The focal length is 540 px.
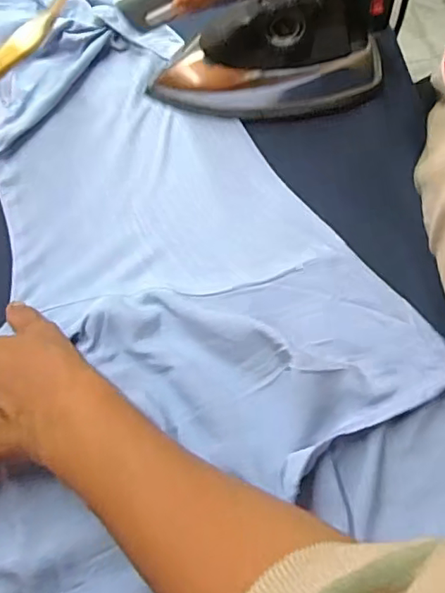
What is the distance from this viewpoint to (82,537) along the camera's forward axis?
1.283 feet

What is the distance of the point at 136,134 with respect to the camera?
0.445 metres

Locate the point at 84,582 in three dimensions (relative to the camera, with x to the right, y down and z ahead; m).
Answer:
(-0.078, 0.159, 0.386)

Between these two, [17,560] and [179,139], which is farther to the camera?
[179,139]

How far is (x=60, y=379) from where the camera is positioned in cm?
33.4

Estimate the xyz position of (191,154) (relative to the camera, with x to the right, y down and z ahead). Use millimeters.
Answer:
(-26, -120, 436)

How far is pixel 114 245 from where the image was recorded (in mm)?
428

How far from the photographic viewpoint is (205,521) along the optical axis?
27.0cm

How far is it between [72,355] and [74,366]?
0.011 m

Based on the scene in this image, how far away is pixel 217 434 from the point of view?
392 mm

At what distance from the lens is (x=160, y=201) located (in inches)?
16.96

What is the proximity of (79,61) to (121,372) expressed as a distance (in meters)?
0.263

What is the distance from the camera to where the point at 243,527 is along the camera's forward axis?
0.859 ft

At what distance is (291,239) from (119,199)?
14.0cm

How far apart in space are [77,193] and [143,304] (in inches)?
4.32

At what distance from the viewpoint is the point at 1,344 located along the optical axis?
14.36 inches

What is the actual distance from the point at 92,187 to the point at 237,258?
0.132m

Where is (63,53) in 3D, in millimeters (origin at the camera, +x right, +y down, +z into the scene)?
(-140, -216, 457)

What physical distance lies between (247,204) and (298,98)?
0.093 m
